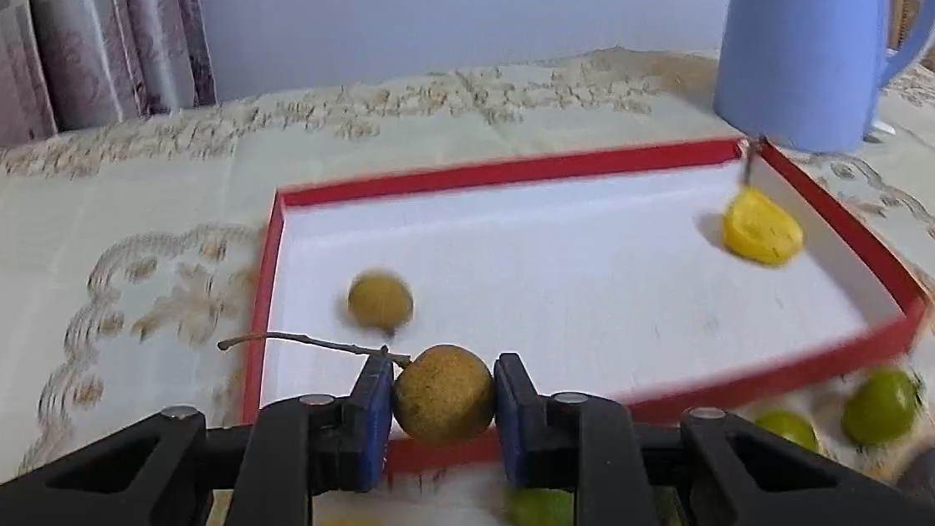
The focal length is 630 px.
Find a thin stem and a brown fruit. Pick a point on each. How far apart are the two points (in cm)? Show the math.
Thin stem: pixel (291, 337), depth ~ 29.5 cm
Brown fruit: pixel (445, 390), depth ~ 13.9 cm
Gap across the image ~ 7.6 cm
Depth gap = 29.5 - 13.9 = 15.6 cm
Straight-line distance = sqrt(gap across the image**2 + depth gap**2) = sqrt(7.6**2 + 15.6**2) = 17.4 cm
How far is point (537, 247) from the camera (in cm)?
35.5
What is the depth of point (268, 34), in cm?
122.8
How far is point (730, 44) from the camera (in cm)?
49.0
